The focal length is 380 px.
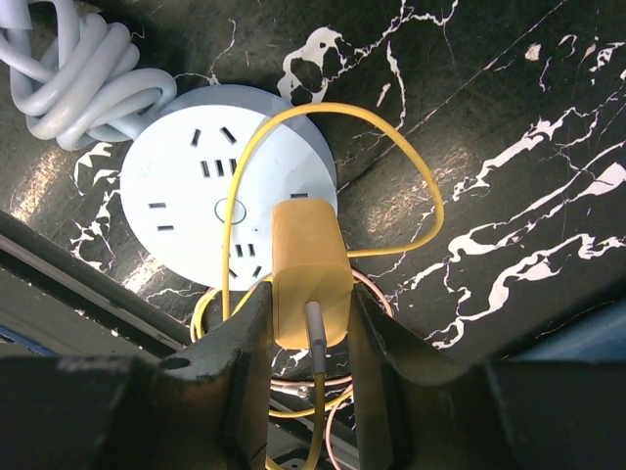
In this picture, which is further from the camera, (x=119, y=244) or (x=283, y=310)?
(x=119, y=244)

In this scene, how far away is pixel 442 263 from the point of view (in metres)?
0.227

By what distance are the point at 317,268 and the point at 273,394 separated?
66mm

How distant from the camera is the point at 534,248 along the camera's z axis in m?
0.217

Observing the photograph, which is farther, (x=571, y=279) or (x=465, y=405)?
(x=571, y=279)

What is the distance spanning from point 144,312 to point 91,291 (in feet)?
0.126

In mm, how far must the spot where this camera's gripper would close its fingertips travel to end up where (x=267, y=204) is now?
49

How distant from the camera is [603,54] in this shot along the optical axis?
0.161 meters

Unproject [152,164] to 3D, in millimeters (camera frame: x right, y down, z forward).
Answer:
(-71, -32, 164)

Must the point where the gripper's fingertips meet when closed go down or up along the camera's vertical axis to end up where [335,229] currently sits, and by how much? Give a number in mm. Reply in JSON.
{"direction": "up", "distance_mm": 23}

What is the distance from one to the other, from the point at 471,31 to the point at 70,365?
18.2 cm

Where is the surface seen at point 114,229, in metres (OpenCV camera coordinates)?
(-0.120, -0.006, 0.226)

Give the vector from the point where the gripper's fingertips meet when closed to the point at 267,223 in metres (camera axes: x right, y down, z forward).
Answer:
(-0.022, -0.027, 0.033)

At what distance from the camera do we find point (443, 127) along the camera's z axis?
18.2 centimetres

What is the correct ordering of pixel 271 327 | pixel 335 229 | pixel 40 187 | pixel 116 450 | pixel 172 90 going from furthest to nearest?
pixel 40 187
pixel 172 90
pixel 335 229
pixel 271 327
pixel 116 450

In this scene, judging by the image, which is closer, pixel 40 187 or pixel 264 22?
pixel 264 22

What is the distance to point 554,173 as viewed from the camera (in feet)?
0.630

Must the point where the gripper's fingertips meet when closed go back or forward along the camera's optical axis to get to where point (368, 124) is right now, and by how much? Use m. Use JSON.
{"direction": "forward", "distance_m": 0.034}

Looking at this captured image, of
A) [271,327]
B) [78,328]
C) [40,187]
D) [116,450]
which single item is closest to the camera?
[116,450]

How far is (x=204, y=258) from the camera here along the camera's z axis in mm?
195

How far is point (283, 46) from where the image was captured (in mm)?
166

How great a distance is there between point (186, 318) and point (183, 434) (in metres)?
0.250

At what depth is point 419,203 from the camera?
20.5 centimetres

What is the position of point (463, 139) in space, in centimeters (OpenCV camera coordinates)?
(7.1, -4.8, 18.5)

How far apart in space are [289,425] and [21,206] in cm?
22.0

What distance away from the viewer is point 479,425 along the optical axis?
0.030 m
